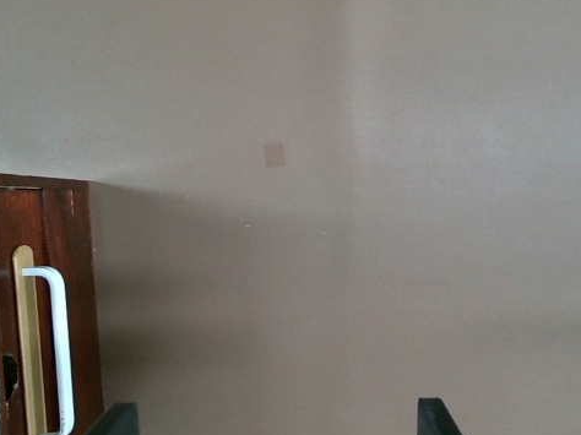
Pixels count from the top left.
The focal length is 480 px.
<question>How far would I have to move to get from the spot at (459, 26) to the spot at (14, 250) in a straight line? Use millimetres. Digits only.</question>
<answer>558</answer>
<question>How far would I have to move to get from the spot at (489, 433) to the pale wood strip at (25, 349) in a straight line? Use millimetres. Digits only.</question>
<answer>570</answer>
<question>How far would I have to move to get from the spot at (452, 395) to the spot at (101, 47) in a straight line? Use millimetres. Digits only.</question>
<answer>632</answer>
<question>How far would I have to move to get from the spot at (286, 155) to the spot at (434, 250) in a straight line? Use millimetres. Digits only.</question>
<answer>227</answer>
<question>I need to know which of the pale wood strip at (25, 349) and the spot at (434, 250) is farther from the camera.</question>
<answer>spot at (434, 250)</answer>
